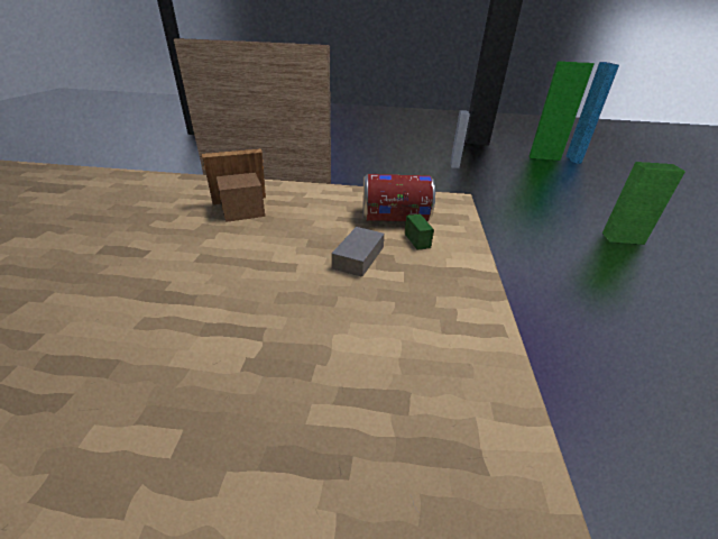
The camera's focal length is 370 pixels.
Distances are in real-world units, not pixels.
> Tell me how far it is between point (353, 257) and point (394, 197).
0.145m
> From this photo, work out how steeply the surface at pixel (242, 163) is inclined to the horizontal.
77 degrees
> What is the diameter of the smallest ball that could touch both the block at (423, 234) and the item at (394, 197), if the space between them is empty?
0.010m
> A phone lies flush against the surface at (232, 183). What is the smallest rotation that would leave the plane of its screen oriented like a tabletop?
1 degree
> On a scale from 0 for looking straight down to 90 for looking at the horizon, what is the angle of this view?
55 degrees
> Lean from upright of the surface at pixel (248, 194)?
0 degrees
